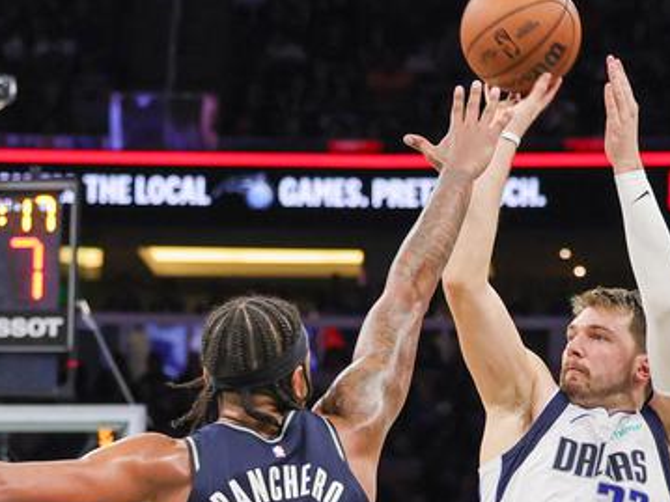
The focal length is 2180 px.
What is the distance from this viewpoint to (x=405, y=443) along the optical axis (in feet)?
72.2

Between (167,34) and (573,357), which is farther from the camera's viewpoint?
(167,34)

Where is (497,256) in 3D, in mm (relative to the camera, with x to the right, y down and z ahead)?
(1831, 63, 24571)

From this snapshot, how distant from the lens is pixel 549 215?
21.4 meters

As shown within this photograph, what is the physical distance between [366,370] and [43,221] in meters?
7.57

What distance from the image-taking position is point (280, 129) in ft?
73.4

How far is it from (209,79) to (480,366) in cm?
1856

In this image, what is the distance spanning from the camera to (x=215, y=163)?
21.5 meters

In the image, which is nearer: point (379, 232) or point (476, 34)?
point (476, 34)

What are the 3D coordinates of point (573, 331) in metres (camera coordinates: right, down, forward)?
(0.61, 0.20, 5.56)

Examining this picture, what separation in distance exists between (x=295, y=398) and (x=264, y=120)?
18.3 metres

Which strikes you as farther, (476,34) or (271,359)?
(476,34)

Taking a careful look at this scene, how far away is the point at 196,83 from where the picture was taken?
23.7 m

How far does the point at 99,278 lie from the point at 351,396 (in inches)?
842

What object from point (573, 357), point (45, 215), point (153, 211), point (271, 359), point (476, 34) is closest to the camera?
point (271, 359)

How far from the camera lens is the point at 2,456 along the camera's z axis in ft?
39.0

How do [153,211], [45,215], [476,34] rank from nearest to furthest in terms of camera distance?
[476,34] < [45,215] < [153,211]

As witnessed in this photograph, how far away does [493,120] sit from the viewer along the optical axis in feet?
17.1

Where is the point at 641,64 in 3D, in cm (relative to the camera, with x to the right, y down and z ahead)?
(314, -192, 2242)

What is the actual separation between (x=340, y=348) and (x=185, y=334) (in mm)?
2191

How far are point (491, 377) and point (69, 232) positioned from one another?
22.5ft

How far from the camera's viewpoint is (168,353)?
24114mm

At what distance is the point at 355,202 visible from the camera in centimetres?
2153
